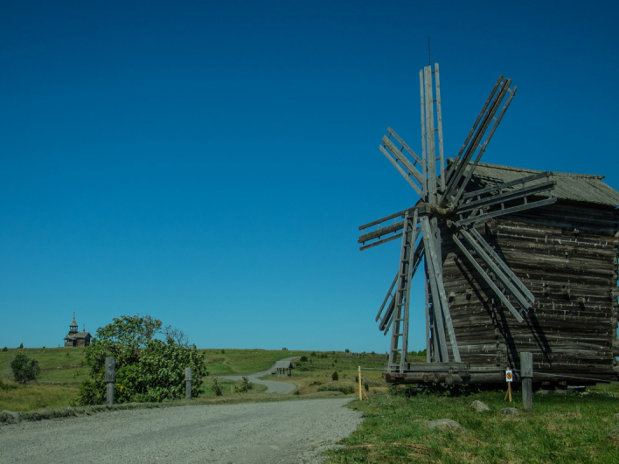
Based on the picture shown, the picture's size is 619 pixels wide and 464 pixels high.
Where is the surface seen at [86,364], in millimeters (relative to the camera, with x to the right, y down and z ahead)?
(-9224, 5489, 22155)

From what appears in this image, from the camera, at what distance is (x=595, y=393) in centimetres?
1996

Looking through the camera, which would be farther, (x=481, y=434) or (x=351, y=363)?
(x=351, y=363)

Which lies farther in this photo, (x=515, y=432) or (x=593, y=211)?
(x=593, y=211)

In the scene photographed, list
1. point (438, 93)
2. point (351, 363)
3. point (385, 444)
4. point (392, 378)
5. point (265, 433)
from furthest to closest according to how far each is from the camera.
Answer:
point (351, 363)
point (438, 93)
point (392, 378)
point (265, 433)
point (385, 444)

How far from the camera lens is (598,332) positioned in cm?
2113

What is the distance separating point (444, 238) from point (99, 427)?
15.4 m

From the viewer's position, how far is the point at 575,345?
20.7 meters

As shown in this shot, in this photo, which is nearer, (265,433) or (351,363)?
(265,433)

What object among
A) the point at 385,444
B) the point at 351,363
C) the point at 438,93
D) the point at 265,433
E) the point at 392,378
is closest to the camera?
the point at 385,444

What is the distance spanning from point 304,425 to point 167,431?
3.24 m

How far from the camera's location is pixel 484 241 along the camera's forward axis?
787 inches

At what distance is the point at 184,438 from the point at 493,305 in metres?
13.4

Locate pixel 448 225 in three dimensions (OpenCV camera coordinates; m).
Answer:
(5.65, -0.25, 21.80)

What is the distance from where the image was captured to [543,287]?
812 inches

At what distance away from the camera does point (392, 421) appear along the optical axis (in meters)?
12.2

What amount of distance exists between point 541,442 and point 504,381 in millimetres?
11107

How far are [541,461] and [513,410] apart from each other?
5.45 metres

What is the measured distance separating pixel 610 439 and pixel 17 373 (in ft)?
164

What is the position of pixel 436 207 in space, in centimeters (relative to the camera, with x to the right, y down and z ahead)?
(511, -98, 2146)

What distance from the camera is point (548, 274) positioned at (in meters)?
20.8

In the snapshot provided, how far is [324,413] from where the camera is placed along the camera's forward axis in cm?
1572

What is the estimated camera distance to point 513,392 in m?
18.7
